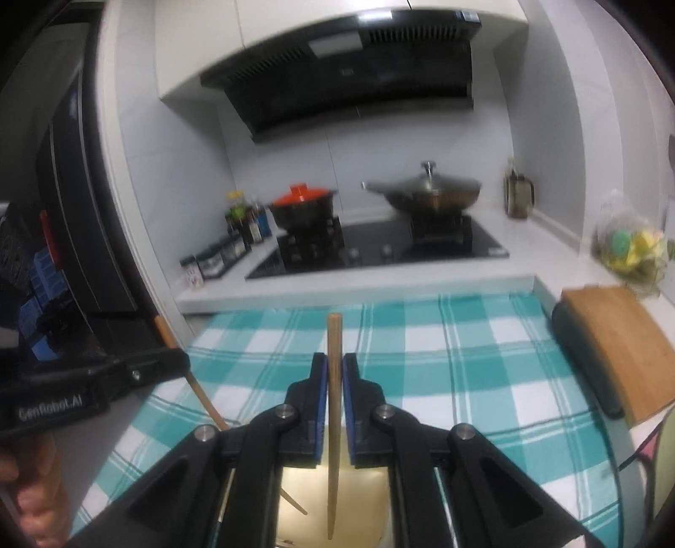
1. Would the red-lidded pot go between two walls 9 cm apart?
No
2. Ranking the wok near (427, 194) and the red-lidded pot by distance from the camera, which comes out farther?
red-lidded pot
